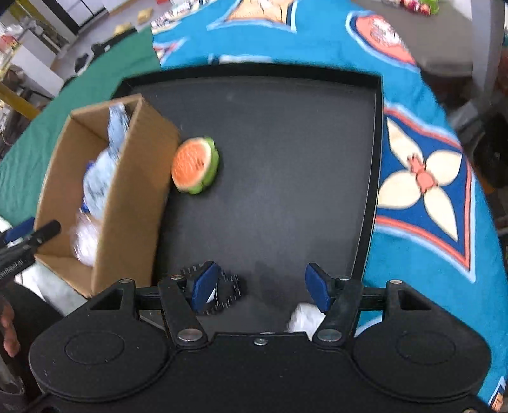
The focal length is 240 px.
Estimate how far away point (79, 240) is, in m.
0.23
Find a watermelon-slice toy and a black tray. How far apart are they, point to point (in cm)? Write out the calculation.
Watermelon-slice toy: pixel (195, 165), depth ~ 24.3 cm
Black tray: pixel (286, 206), depth ~ 24.3 cm
Difference across the image ~ 10.5 cm
Depth difference = 24.3 - 24.3 = 0.0 cm
Distance = sqrt(difference across the image**2 + depth difference**2) = sqrt(10.5**2 + 0.0**2) = 10.5 cm
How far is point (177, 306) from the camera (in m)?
0.07
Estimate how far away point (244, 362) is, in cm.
4.8
